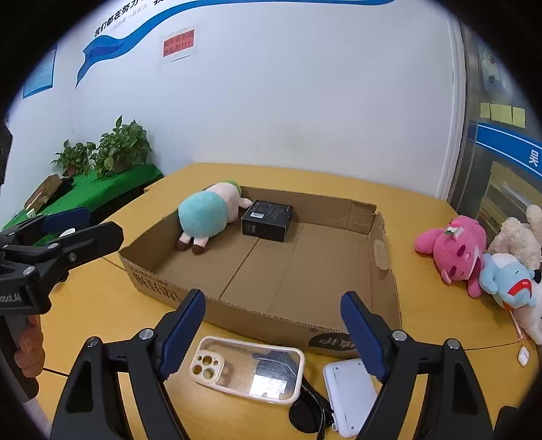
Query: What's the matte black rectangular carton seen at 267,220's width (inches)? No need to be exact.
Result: Approx. 4 in
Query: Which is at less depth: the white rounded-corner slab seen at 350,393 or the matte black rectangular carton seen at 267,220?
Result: The white rounded-corner slab
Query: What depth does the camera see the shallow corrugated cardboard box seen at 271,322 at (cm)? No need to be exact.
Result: Approx. 22 cm
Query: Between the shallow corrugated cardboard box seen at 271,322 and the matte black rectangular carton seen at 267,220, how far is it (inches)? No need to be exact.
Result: Approx. 11 in
